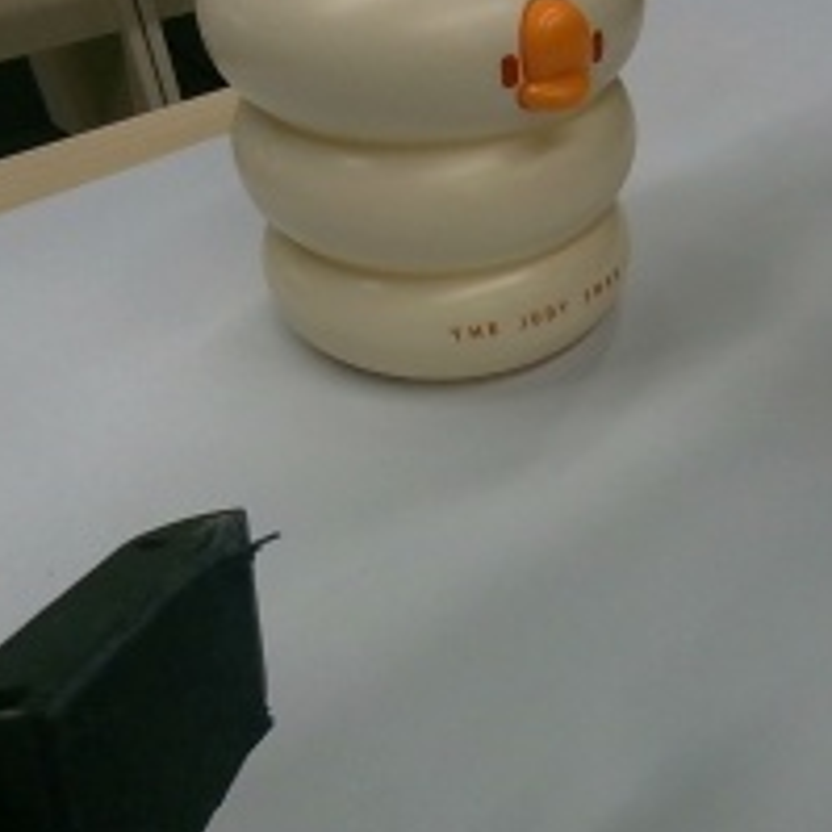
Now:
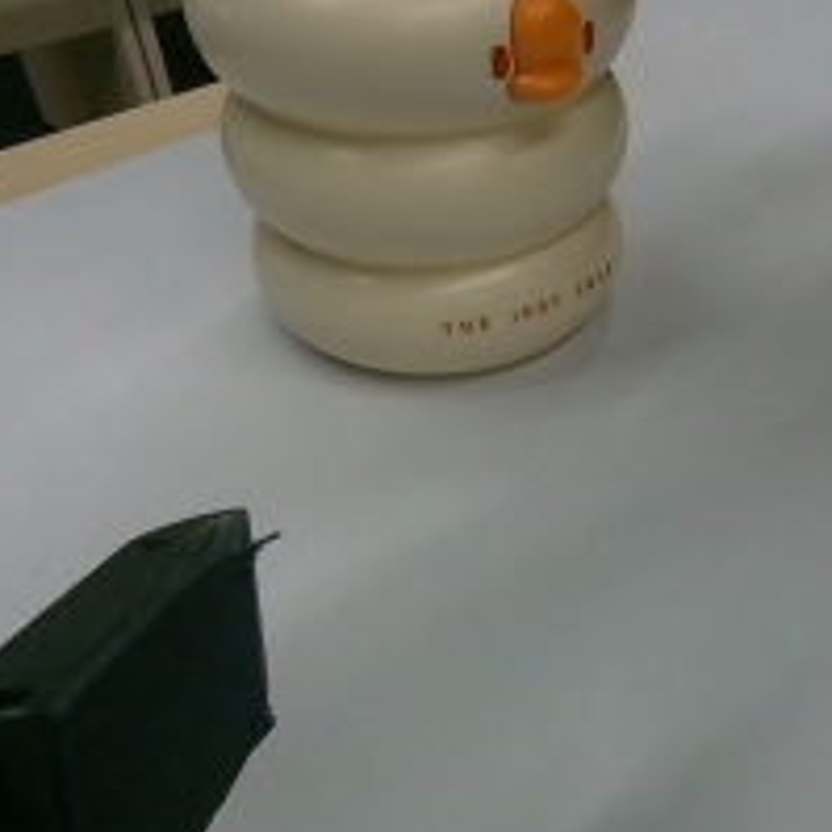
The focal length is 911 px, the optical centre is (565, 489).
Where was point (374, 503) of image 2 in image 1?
[382, 507]
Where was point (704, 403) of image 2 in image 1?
[711, 408]
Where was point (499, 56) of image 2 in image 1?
[509, 65]
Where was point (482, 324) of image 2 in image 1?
[491, 329]
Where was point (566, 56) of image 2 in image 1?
[575, 65]
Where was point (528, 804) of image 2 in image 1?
[535, 807]
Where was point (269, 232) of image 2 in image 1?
[279, 237]
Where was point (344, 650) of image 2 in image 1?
[353, 652]
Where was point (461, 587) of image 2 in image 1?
[469, 590]
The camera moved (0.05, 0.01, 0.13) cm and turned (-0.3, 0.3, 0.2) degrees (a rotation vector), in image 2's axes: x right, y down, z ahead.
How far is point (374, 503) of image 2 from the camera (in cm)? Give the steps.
Match in image 1: (382, 507)
Lens distortion: small
Without the rotation = (382, 507) rotated by (0.3, -0.3, -0.2) degrees = (377, 503)
Parallax in x = 377 - 374 = 3 px, too small to triangulate
Depth ≈ 21.3 cm
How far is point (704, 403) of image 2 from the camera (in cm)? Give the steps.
Match in image 1: (711, 408)
Lens distortion: small
Without the rotation = (711, 408) rotated by (0.3, -0.3, -0.2) degrees = (706, 403)
Parallax in x = 706 - 704 = 2 px, too small to triangulate
Depth ≈ 24.0 cm
